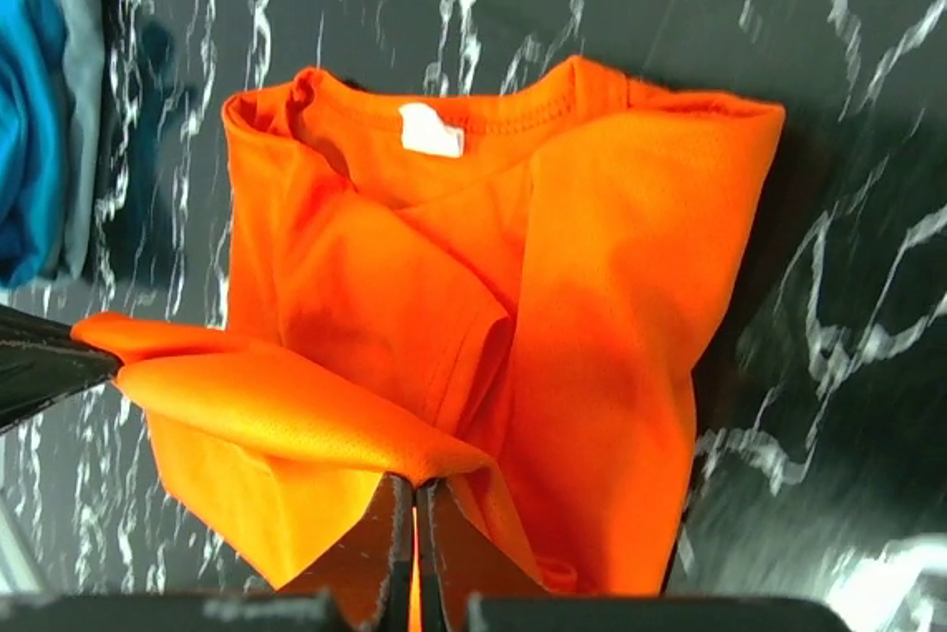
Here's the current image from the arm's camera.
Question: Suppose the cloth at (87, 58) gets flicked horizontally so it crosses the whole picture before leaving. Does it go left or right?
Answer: Right

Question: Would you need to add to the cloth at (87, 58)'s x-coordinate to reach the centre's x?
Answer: Yes

